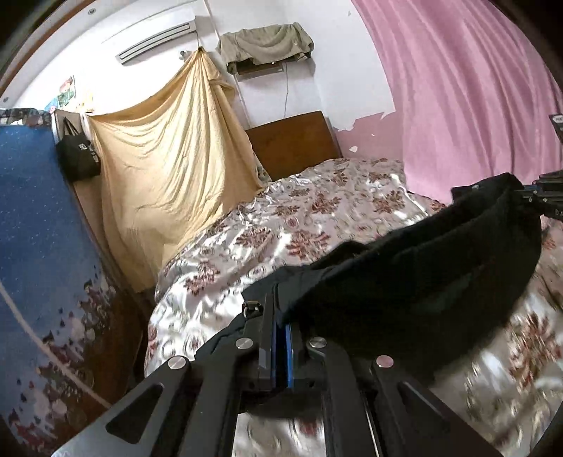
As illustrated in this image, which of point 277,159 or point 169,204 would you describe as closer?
point 169,204

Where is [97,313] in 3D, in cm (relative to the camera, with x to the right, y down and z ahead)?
(-78.8, 30.2, 66.1)

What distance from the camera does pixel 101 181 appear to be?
3.314 feet

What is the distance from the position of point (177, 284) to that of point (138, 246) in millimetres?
688

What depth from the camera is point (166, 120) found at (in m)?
1.248

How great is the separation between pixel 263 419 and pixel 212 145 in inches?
56.97

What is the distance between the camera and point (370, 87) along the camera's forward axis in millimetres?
1023

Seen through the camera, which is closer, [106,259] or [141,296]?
[106,259]

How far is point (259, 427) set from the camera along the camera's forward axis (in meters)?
0.229

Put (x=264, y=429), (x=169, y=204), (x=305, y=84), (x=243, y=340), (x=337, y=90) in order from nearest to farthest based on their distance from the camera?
1. (x=243, y=340)
2. (x=264, y=429)
3. (x=169, y=204)
4. (x=337, y=90)
5. (x=305, y=84)

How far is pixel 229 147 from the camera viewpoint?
1465 millimetres

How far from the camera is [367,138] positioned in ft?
4.462

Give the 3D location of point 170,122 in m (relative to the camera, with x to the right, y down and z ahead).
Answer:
(-0.789, -0.884, 1.249)

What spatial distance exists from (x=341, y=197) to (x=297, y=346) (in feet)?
3.098

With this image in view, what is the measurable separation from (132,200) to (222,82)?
113.6 centimetres

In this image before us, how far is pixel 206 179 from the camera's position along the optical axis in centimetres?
124.4

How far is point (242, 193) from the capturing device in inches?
57.18

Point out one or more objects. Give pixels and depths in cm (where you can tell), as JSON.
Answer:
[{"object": "blue panel", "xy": [38, 229]}, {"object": "large black garment", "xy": [415, 277]}, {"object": "black bag", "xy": [79, 154]}, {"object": "floral bedspread", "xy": [299, 218], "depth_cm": 86.9}]
